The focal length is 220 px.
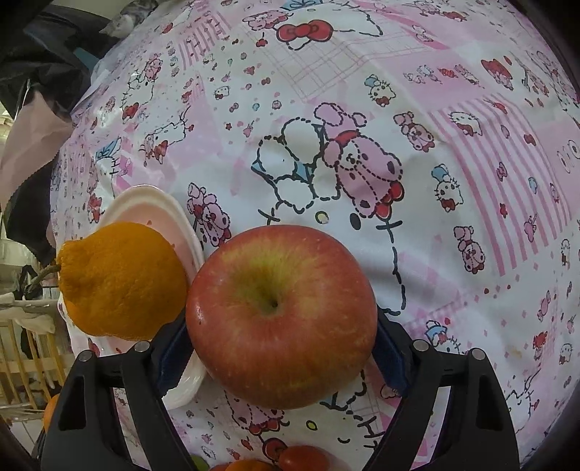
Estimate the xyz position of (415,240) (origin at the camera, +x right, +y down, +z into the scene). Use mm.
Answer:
(72, 0, 103)

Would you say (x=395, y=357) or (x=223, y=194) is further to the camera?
(x=223, y=194)

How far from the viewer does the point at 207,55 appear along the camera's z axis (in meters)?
0.182

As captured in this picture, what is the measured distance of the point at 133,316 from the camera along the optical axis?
4.09 inches

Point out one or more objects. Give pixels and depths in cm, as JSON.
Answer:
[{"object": "red apple", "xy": [279, 312], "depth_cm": 7.6}]

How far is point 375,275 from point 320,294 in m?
0.053

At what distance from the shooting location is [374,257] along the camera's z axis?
0.113 meters

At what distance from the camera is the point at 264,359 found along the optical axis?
65mm

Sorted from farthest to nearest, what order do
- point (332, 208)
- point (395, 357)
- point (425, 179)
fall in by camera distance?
point (332, 208)
point (425, 179)
point (395, 357)

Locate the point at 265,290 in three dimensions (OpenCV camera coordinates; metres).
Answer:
(-0.006, 0.019, 0.084)

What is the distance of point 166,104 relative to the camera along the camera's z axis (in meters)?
0.197

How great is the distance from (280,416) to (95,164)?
1.288ft

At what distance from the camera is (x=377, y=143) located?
0.110 meters

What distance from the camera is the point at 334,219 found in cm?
12.4

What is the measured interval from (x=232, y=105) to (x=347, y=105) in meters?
0.097

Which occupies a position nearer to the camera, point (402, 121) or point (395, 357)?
point (395, 357)

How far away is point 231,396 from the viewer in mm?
135

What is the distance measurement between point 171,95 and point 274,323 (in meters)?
0.265
